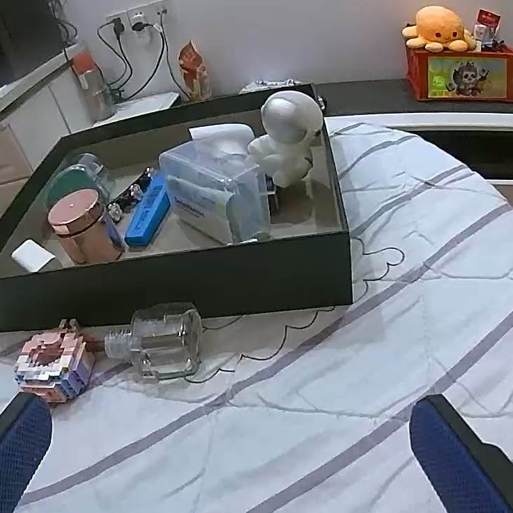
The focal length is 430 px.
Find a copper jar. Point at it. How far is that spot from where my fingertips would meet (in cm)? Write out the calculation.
Where the fingertips would meet: pixel (230, 395), depth ≈ 12.9 cm
Copper jar: pixel (79, 219), depth ≈ 30.0 cm
Ahead = object depth - fingertip depth = 30.0 - 12.9 = 17.1 cm
Right of the fingertips ≈ -11.0 cm
Down from the fingertips ≈ -7.9 cm
Straight-line distance = √(ahead² + right² + down²) = √(17.1² + (-11.0)² + (-7.9)²) = 21.8 cm
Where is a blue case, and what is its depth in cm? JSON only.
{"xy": [152, 210], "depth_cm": 35.1}
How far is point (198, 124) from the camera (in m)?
0.415
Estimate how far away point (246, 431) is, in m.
0.207
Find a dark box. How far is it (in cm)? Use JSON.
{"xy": [303, 269], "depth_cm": 23.5}
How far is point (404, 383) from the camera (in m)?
0.202
